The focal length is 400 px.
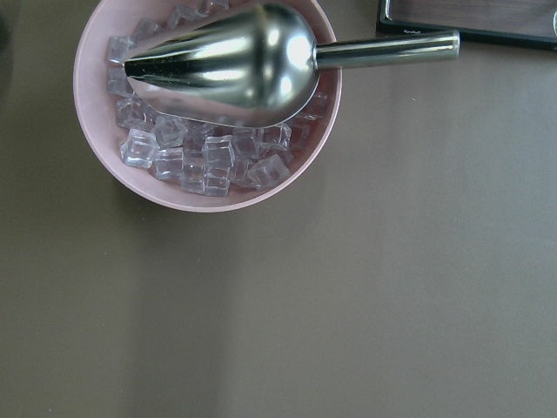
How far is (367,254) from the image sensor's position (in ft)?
1.270

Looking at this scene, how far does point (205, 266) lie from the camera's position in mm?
388

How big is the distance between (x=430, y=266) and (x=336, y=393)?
15.0 cm

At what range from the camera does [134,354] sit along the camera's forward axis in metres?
0.384

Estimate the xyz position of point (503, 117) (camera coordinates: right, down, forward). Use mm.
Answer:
(219, -89, 393)

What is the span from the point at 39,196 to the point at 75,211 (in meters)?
0.038

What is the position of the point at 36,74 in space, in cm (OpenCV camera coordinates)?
(-24.1, -13.2, 39.8)

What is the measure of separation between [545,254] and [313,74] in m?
0.286

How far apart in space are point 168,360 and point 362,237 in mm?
220

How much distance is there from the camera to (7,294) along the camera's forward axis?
38.8cm

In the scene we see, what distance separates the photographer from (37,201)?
39.2cm

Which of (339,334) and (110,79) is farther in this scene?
(339,334)

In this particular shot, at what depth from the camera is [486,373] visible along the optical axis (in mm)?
380

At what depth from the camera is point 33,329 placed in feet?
1.266

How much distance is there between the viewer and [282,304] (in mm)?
385

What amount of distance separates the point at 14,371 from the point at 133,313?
0.416 feet

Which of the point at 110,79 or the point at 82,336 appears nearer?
the point at 110,79

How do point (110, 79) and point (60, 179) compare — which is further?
point (60, 179)

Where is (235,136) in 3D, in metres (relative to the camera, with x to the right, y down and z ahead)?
(-0.037, -0.059, 0.333)

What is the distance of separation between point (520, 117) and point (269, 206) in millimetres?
260

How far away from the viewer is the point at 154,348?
0.384m
